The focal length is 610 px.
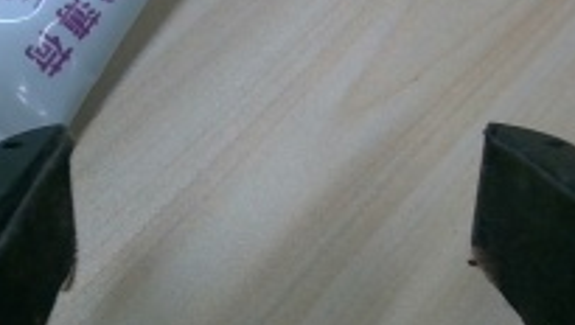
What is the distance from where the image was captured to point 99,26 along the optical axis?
4.97 inches

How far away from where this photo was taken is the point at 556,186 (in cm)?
8.1

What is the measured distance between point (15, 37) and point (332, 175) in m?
0.073

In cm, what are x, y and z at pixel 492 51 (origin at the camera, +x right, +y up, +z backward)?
(4.8, 2.7, -14.8)

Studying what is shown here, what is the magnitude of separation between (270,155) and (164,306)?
0.126 ft

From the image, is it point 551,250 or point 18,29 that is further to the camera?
point 18,29

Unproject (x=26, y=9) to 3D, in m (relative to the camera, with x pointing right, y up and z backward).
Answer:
(-0.055, 0.032, -0.121)

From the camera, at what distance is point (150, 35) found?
14.1 centimetres

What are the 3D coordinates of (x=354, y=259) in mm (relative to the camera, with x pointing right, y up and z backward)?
(13, -19, -125)

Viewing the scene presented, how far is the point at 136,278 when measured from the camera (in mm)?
119

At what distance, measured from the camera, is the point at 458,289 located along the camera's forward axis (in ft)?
0.409

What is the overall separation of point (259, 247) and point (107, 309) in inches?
1.25

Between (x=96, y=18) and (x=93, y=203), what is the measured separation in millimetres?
40

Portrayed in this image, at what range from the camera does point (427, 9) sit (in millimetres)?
151

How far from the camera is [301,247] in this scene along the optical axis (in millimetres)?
124

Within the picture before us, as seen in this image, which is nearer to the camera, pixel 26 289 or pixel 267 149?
pixel 26 289

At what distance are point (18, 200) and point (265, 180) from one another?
6.3 cm

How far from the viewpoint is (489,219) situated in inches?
3.81

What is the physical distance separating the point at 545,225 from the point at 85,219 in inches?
3.31

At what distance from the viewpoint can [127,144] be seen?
0.129 metres

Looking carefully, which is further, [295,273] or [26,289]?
[295,273]
